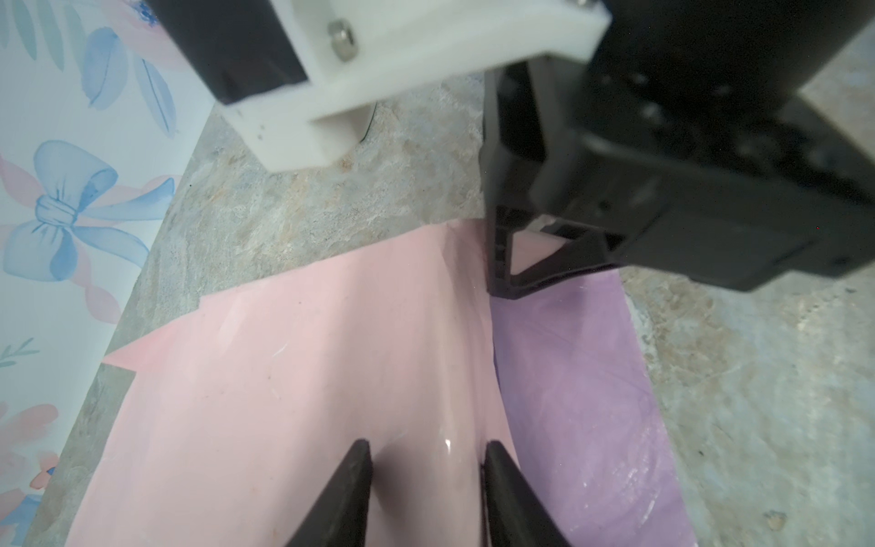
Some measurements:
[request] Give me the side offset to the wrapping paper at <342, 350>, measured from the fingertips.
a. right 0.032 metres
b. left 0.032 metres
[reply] b
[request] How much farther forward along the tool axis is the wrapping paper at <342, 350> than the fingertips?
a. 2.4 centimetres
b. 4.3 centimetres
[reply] a
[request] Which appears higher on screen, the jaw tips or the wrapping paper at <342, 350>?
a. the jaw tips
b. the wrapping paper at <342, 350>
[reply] b
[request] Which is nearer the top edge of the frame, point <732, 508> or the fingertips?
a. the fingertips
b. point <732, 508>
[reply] a
